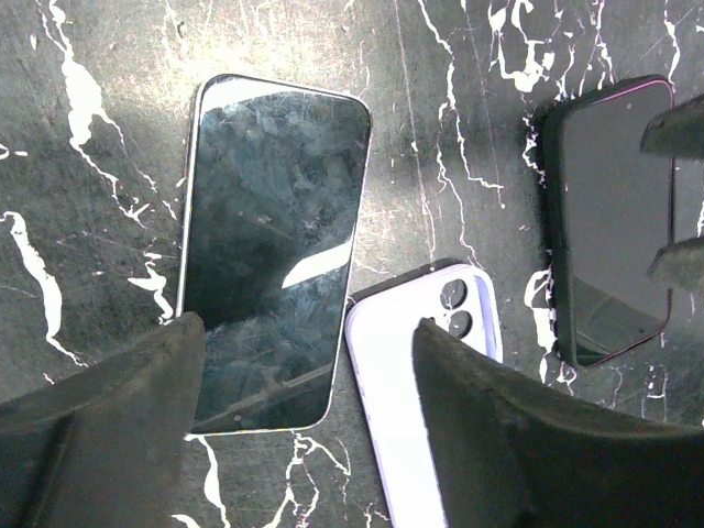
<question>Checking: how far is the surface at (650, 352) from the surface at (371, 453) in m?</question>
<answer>~0.198 m</answer>
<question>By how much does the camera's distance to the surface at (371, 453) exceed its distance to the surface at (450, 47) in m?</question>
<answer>I'd say 0.041 m.</answer>
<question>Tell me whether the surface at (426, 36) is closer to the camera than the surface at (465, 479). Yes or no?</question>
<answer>No</answer>
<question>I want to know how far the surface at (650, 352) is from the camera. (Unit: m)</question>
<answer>About 0.318 m from the camera.</answer>
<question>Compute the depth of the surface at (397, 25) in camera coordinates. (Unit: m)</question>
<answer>Roughly 0.196 m from the viewpoint.</answer>
